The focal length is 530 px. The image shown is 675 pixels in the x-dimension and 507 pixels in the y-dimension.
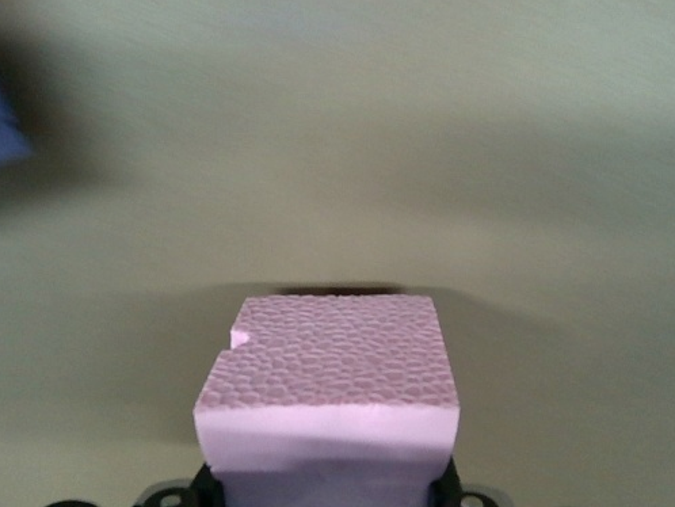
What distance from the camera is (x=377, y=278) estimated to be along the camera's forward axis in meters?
0.184

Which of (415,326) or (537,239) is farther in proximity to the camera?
(537,239)

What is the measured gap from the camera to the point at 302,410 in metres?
0.114

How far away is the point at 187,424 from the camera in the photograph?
20.7cm

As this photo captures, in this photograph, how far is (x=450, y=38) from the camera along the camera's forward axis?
159 millimetres

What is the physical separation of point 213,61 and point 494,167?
0.094 metres

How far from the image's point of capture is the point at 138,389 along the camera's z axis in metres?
0.202

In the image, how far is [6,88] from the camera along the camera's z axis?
169mm

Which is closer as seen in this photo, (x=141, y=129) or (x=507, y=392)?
(x=141, y=129)

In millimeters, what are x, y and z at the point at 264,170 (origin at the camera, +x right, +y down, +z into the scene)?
(-23, -27, 174)

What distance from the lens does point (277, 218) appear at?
179mm

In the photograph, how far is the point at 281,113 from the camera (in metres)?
0.168

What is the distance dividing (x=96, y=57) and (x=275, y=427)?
0.410ft

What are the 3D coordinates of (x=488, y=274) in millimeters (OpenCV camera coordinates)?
(53, 7, 182)

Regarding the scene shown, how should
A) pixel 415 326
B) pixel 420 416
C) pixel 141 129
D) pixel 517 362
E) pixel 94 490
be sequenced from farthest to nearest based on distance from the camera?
1. pixel 94 490
2. pixel 517 362
3. pixel 141 129
4. pixel 415 326
5. pixel 420 416

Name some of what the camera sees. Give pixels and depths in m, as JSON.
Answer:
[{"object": "pink block", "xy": [330, 378], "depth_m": 0.123}]

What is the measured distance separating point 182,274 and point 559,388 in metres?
0.147

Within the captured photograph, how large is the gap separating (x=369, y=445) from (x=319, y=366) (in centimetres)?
2.3
